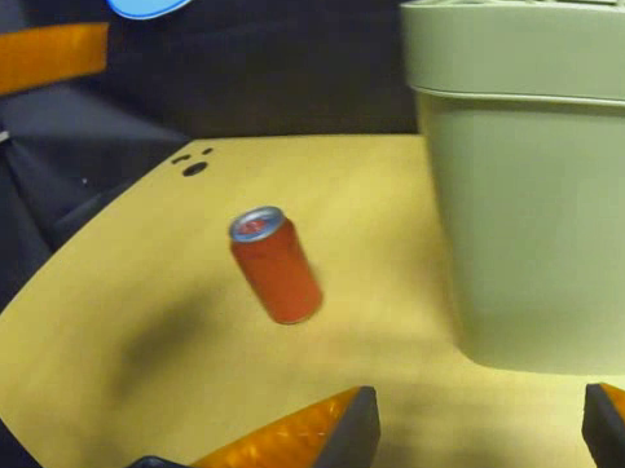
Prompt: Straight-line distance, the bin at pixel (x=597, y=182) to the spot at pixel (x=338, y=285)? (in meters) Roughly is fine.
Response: Approx. 0.31 meters.

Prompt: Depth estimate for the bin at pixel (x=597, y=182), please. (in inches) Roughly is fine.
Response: Approx. 6 inches.

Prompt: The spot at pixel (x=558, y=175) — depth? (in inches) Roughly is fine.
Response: Approx. 6 inches.

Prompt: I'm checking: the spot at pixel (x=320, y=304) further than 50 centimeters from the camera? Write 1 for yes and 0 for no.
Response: 0

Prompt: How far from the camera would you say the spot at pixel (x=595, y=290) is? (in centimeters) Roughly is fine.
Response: Approx. 20 centimeters.

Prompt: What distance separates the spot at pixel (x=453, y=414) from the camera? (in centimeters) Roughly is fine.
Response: Approx. 28 centimeters.

